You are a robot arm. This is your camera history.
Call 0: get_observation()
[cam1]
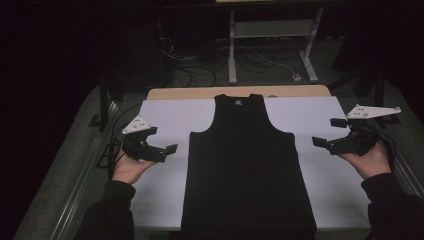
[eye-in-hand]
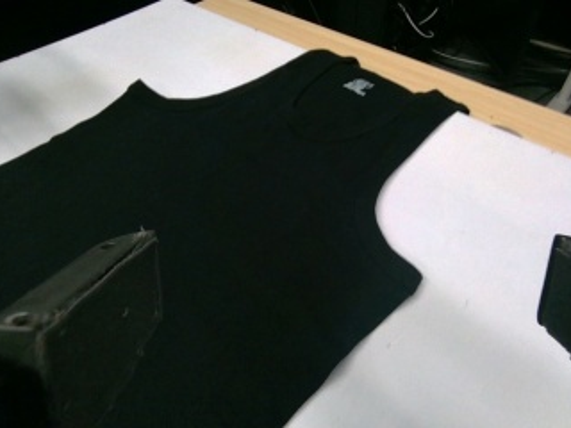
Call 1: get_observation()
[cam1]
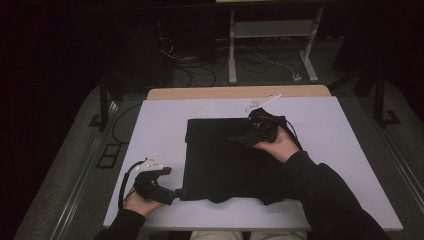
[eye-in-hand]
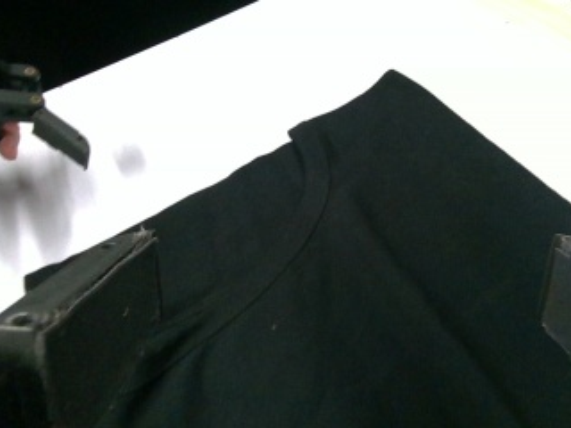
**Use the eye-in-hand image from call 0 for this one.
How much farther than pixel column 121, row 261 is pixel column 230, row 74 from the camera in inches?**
15.3 inches

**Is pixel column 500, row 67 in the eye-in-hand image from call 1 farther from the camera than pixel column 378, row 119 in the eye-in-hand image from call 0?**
No

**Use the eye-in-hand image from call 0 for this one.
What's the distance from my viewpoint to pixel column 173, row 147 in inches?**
14.9 inches

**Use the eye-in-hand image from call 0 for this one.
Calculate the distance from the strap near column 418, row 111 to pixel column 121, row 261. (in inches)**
14.2 inches

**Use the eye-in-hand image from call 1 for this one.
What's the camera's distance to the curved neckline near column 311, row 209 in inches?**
10.0 inches

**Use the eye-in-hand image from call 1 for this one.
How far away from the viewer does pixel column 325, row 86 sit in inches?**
12.8 inches

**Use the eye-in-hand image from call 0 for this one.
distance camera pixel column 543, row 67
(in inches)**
60.0 inches

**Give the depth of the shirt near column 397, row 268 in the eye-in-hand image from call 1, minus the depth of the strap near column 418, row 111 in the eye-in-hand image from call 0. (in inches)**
-6.2 inches

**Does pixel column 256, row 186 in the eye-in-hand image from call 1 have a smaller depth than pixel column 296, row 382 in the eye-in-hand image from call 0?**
No

